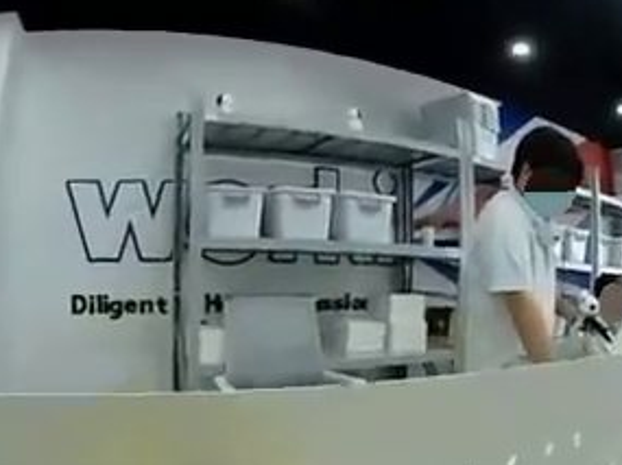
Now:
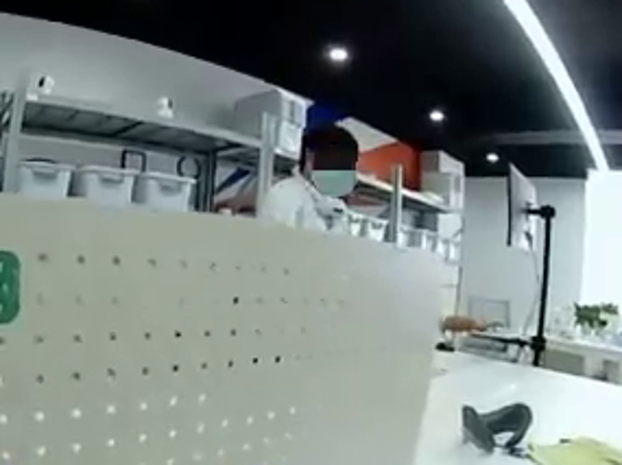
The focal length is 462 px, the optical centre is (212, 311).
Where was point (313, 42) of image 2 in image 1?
[494, 39]
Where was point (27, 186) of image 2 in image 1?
[216, 213]
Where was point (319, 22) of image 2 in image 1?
[499, 18]
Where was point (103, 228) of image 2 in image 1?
[395, 431]
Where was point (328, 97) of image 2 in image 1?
[514, 96]
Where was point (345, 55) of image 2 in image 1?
[529, 51]
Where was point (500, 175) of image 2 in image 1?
out of view
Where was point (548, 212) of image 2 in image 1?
out of view
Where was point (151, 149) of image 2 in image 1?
[344, 164]
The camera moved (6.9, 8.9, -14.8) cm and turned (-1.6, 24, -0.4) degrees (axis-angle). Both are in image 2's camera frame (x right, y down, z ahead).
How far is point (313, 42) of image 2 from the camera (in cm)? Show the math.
Match in image 1: (494, 39)
Lens distortion: too large to triangulate
Depth ≈ 318.6 cm
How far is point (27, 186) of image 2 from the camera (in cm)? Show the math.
Match in image 1: (216, 213)
Lens distortion: too large to triangulate
Depth ≈ 198.1 cm
